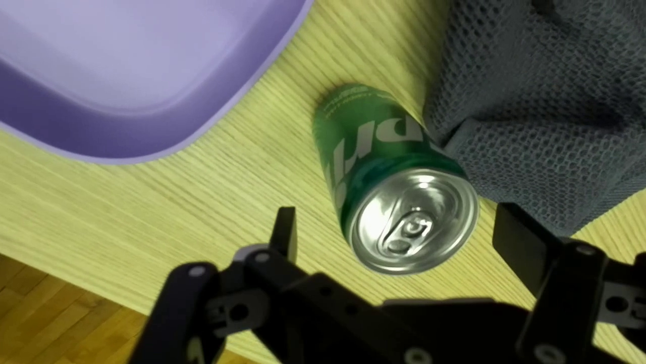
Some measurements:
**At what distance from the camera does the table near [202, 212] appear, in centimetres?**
25.5 centimetres

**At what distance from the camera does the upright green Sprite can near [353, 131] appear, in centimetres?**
18.0 centimetres

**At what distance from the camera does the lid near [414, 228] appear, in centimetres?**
15.7 centimetres

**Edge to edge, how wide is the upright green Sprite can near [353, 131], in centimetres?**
5.1 centimetres

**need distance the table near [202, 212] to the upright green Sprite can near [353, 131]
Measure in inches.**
5.2 inches

